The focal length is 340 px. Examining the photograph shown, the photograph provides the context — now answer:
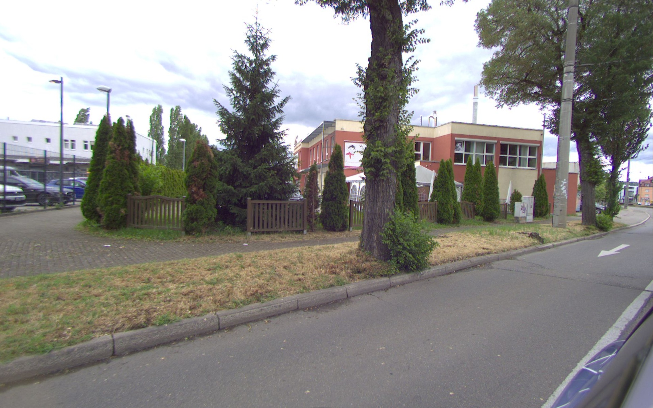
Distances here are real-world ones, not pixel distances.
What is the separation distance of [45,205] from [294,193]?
460 inches

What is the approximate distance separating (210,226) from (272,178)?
7.80 feet

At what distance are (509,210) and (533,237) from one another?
13.8 meters

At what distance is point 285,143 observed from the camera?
522 inches

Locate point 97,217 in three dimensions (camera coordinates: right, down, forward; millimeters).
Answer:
(-6980, 527, 10474)

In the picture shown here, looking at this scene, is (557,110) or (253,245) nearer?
(253,245)

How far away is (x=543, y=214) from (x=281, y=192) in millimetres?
23392

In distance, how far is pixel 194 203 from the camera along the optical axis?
9.54 m

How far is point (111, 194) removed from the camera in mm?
9906

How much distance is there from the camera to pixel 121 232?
9.54 meters

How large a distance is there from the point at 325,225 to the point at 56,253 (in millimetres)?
7508

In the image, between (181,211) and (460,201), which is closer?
(181,211)

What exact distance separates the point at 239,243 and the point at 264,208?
10.1 feet

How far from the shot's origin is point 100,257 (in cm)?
670

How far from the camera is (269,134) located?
12.0 meters

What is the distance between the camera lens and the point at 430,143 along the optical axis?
96.5 ft

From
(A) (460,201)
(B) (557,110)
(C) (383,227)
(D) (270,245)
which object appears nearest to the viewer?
(C) (383,227)

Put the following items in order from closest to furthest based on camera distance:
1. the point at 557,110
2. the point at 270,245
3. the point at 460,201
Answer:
the point at 270,245
the point at 460,201
the point at 557,110

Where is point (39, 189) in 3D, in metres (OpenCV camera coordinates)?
(-12.10, -0.44, 14.48)

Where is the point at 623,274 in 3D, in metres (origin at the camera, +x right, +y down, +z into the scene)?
(6.39, 1.52, 7.17)

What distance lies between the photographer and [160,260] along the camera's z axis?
6.63m

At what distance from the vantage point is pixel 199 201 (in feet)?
30.7

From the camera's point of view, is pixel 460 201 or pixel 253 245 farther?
pixel 460 201
